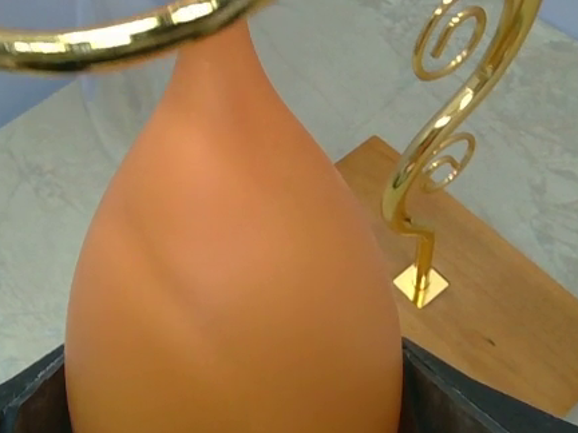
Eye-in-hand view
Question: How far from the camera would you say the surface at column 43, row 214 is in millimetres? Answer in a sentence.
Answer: I'd say 460 mm.

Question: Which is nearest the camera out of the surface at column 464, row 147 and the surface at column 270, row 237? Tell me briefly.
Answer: Should be the surface at column 270, row 237.

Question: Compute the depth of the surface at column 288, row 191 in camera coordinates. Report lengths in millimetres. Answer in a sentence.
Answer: It's 96 mm away.

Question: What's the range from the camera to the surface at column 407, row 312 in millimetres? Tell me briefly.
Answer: Approximately 363 mm.

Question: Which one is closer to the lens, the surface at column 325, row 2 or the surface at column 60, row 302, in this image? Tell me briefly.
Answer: The surface at column 60, row 302.

